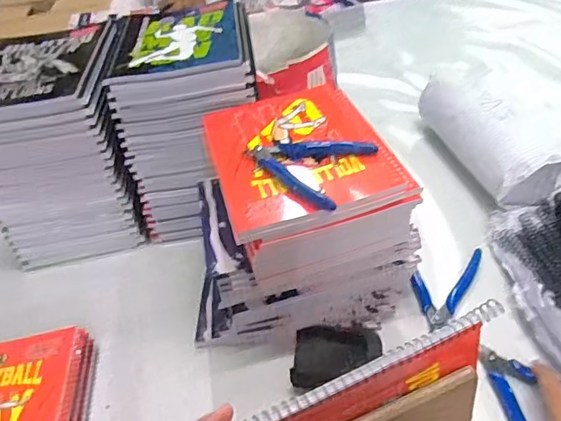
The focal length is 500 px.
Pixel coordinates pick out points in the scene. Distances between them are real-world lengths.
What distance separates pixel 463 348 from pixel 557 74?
0.69 metres

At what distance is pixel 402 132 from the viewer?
2.571 feet

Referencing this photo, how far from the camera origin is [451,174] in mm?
687

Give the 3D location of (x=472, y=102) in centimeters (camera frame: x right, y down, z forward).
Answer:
(25.6, -14.4, 65.8)

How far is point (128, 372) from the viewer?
1.732ft

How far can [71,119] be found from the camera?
0.53 m

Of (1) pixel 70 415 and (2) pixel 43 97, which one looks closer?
(1) pixel 70 415

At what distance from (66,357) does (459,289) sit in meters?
0.41

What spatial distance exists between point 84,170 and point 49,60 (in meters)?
0.13

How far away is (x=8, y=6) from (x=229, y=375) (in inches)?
46.48

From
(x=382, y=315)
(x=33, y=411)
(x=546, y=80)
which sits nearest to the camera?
(x=33, y=411)

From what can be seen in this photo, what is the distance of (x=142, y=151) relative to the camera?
57.5cm

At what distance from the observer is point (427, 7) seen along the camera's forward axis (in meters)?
1.19

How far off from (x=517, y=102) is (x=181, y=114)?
57.9cm

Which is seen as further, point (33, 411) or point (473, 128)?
point (473, 128)

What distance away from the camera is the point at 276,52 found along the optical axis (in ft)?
2.92

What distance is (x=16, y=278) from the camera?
0.64m

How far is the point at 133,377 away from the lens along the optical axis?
1.715ft

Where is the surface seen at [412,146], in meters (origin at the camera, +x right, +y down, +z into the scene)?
(0.201, -0.097, 0.753)

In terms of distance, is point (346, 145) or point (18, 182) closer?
point (346, 145)

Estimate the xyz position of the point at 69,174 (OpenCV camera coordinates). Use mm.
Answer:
(-236, -40, 579)

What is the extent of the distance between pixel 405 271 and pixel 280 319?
0.14 metres

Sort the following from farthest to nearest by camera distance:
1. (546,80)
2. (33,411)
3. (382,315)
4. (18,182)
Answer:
(546,80), (18,182), (382,315), (33,411)
